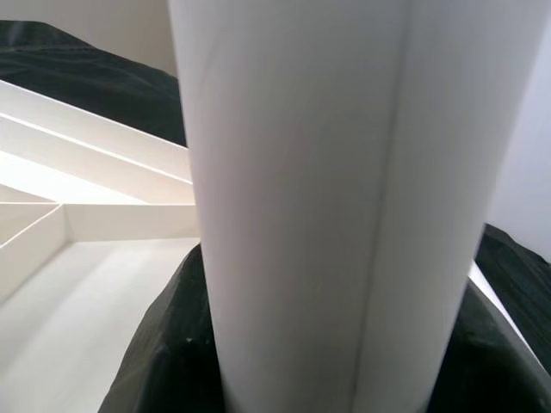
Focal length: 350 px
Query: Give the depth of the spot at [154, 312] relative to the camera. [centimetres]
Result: That's 6 centimetres.
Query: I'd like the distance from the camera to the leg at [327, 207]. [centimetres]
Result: Around 5 centimetres.
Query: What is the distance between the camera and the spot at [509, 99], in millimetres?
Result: Somewhere near 47 millimetres.
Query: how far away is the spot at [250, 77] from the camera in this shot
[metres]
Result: Looks like 0.04 metres.
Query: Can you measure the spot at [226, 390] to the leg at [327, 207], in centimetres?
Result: approx 4 centimetres
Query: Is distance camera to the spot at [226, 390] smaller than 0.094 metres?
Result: yes
